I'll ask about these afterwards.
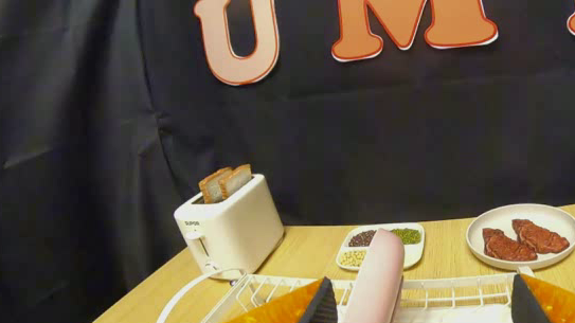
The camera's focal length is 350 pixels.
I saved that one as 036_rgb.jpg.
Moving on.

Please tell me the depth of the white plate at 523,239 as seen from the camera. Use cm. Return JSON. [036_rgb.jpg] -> {"answer_cm": 45.2}
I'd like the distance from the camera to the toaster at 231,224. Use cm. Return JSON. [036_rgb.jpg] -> {"answer_cm": 56.9}
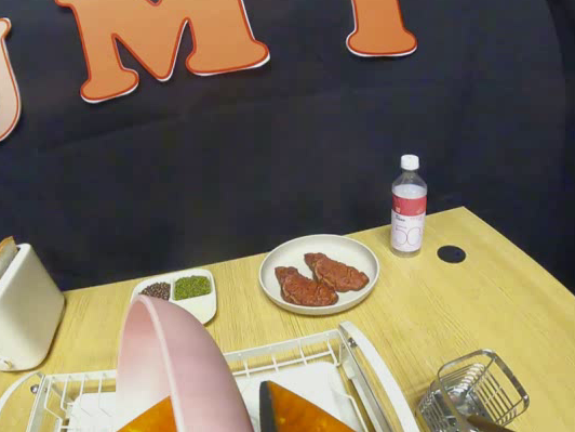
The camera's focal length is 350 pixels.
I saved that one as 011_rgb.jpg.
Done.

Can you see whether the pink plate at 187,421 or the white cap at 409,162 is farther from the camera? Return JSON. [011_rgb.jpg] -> {"answer": "white cap"}
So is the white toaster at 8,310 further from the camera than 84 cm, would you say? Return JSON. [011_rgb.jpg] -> {"answer": false}
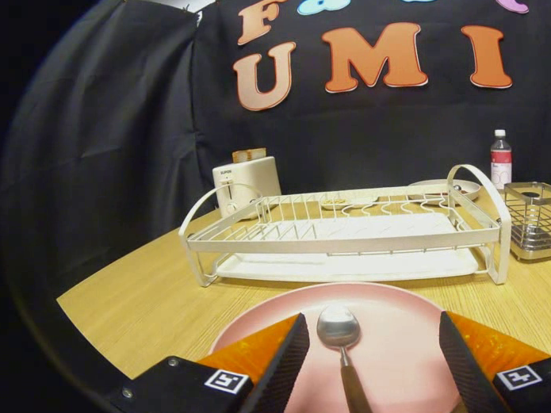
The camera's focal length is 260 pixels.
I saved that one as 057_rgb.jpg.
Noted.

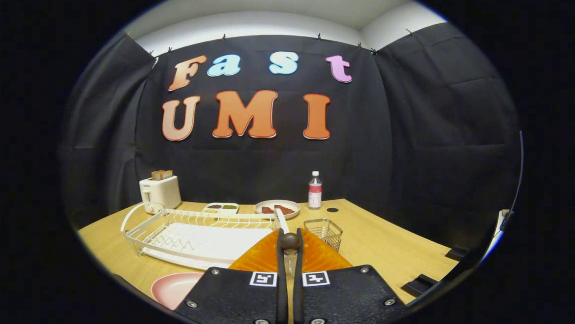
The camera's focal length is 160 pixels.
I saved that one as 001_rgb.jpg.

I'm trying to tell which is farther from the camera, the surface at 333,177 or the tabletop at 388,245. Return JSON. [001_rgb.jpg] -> {"answer": "surface at 333,177"}
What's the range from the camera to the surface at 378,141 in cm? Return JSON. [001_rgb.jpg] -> {"answer_cm": 85.8}
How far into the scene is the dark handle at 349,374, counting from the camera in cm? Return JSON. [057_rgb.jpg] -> {"answer_cm": 14.6}
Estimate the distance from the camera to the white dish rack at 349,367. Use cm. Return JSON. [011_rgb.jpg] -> {"answer_cm": 36.6}
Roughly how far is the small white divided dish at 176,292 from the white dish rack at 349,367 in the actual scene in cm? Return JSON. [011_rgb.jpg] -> {"answer_cm": 32.8}
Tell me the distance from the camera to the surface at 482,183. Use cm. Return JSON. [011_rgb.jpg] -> {"answer_cm": 75.3}
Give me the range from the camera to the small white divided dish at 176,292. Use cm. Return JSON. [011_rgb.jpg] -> {"answer_cm": 56.0}
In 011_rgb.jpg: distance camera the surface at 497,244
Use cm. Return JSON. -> {"answer_cm": 61.4}
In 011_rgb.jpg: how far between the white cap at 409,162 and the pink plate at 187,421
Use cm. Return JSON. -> {"answer_cm": 52.6}
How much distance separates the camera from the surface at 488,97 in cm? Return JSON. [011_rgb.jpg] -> {"answer_cm": 65.1}
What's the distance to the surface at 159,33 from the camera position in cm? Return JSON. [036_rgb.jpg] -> {"answer_cm": 94.0}
